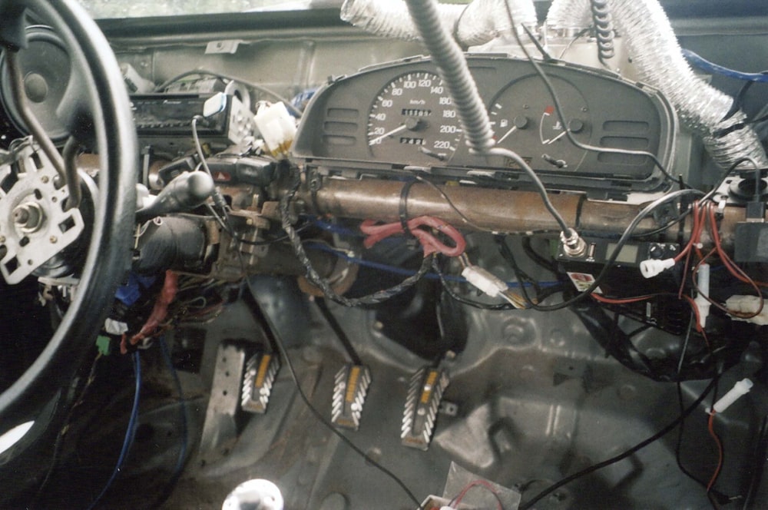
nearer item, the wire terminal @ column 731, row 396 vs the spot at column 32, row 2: The spot at column 32, row 2.
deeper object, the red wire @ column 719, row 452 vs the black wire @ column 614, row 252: The red wire.
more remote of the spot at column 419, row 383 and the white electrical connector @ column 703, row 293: The spot at column 419, row 383.
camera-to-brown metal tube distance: 31.8 inches.
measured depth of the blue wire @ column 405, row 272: 40.1 inches.
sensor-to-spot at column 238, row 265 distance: 36.6 inches.
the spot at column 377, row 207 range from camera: 33.6 inches.
